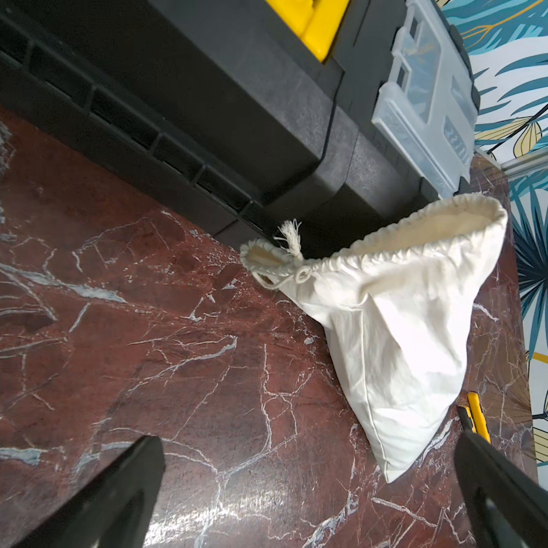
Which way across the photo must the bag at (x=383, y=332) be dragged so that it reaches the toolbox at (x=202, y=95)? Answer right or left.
left

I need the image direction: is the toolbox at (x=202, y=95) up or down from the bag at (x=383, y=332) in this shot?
up

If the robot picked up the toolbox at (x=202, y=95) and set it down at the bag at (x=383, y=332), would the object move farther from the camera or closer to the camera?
farther

